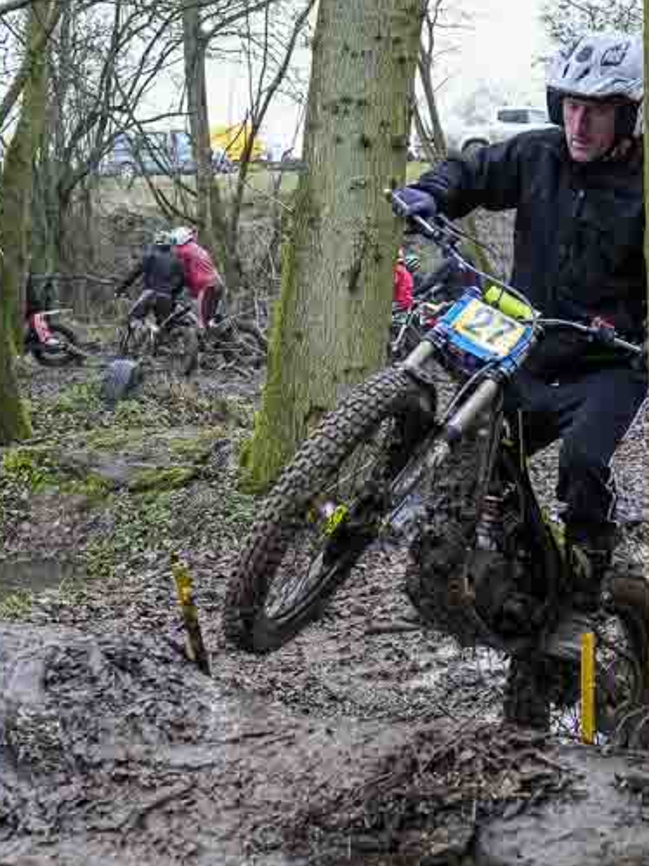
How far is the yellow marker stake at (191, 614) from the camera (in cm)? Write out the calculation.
Opposite edges: (177, 556), (202, 673)
True size ≈ 36.7 cm
Size in pixels = √((202 - 177)² + (673 - 556)²) = 120 px
Focal length ≈ 1280 px
Distance = focal length × true size / size in pixels = 1280 × 36.7 / 120 = 391.5 cm
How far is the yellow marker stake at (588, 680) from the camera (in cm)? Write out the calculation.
Opposite edges: (587, 632), (587, 743)
True size ≈ 34.5 cm
Size in pixels = 743 - 632 = 111 px
Distance = focal length × true size / size in pixels = 1280 × 34.5 / 111 = 397.8 cm
